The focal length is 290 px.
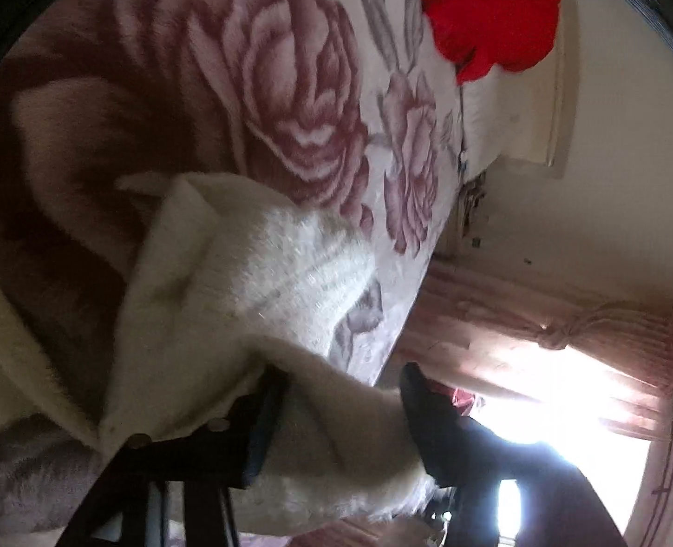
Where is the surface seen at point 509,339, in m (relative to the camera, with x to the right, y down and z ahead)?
(0.973, 0.358, 1.350)

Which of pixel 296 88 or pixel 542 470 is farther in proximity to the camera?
pixel 296 88

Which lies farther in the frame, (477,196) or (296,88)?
(477,196)

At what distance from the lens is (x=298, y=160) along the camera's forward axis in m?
0.241

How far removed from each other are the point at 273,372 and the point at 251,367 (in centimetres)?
1.0

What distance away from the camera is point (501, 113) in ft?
3.527

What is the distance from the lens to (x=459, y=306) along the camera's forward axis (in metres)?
1.565

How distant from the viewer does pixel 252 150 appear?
19.0 centimetres

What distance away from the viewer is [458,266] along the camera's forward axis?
1.751 meters

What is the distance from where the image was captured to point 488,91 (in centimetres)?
89.6

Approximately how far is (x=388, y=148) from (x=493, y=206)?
153.2 cm

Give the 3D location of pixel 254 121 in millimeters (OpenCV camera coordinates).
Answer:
(-60, -112, 181)

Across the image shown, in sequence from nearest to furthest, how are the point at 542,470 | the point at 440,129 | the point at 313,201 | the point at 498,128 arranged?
the point at 542,470
the point at 313,201
the point at 440,129
the point at 498,128

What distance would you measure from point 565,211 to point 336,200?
1802mm

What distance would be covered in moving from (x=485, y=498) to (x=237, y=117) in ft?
0.738

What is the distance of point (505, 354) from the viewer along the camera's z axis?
1321 millimetres

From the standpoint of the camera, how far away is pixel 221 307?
117 millimetres

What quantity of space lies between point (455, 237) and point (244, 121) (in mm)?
1628

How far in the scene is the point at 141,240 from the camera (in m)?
0.131

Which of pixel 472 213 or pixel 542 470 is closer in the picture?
pixel 542 470

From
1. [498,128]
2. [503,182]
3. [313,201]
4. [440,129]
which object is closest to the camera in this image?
[313,201]

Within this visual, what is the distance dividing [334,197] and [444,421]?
0.888ft

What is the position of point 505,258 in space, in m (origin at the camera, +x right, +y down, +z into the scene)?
(1.230, -0.131, 1.812)
